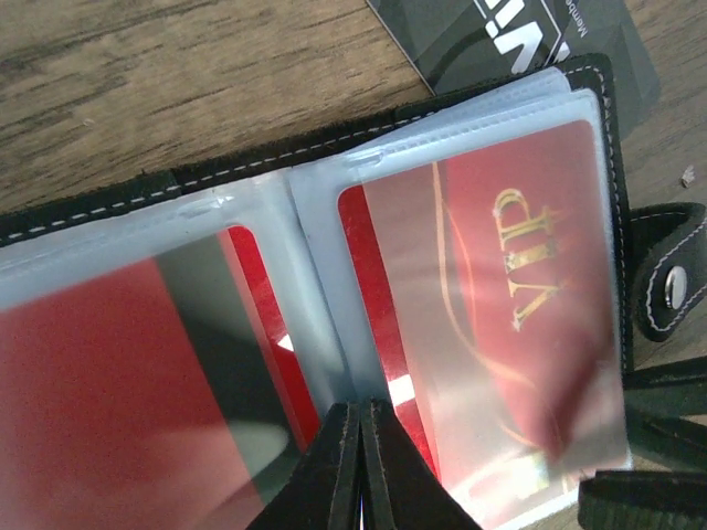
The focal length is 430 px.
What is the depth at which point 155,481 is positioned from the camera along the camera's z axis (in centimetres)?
7.6

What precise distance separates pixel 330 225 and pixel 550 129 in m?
0.048

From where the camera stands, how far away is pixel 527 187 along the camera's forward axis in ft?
0.281

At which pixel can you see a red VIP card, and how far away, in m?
(496, 298), 0.089 m

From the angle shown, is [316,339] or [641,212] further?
[641,212]

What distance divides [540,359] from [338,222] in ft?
0.181

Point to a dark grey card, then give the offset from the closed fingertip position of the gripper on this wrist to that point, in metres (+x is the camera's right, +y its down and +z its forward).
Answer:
(519, 45), offset (0.035, -0.084, 0.000)

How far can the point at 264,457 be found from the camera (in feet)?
0.270

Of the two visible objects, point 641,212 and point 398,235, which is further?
point 641,212

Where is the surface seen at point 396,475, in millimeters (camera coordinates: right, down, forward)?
(5, 29, 61)

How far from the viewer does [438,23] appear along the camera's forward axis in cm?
8.8

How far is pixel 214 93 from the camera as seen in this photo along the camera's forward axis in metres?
0.076

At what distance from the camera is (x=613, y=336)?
0.327 feet

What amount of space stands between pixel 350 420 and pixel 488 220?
0.153 feet

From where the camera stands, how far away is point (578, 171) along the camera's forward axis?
0.088 metres

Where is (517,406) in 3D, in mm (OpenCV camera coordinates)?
(35, 31, 96)

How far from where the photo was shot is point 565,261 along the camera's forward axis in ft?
0.301

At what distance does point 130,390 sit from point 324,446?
0.034 metres
